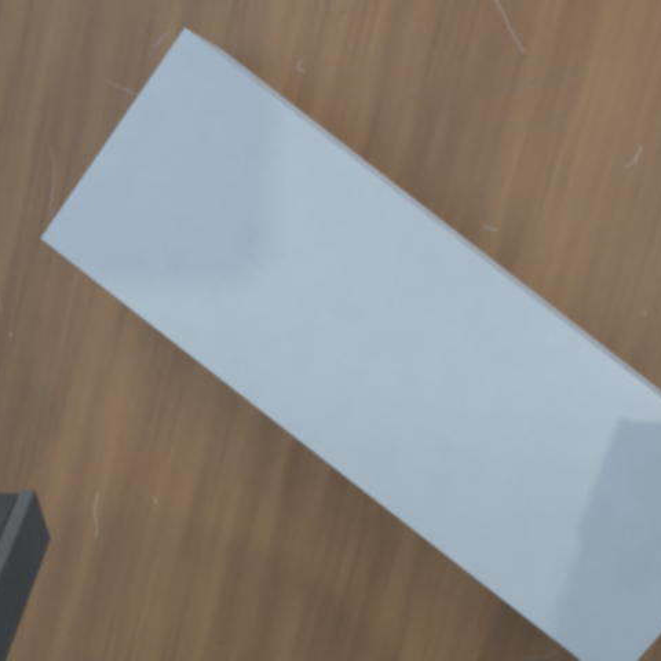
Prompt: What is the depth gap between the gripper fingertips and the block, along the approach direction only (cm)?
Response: 3.5

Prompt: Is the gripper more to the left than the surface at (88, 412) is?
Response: no

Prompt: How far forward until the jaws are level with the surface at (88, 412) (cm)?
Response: 5.4

